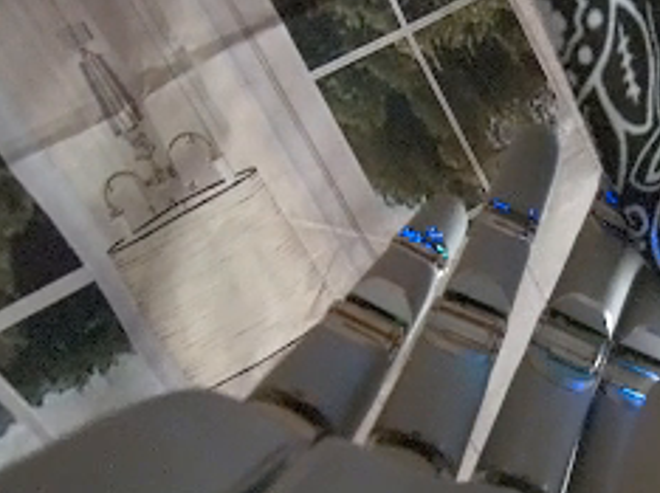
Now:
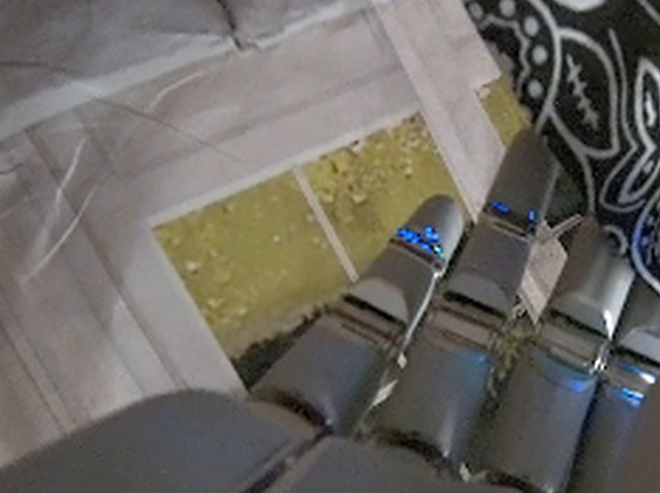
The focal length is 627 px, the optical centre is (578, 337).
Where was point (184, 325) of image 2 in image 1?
out of view
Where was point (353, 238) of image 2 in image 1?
out of view
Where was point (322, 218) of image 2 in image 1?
out of view
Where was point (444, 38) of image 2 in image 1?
out of view
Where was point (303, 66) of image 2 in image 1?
out of view
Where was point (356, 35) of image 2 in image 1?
out of view
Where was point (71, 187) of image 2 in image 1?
out of view
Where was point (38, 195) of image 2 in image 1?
out of view
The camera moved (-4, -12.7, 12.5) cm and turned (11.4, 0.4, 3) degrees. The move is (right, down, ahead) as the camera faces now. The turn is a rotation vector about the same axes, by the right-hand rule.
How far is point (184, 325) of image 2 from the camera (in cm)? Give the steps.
Same point in image 1: out of view, so can't triangulate
Estimated depth ≈ 32.0 cm
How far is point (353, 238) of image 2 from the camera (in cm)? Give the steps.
Same point in image 1: out of view, so can't triangulate
Estimated depth ≈ 35.7 cm
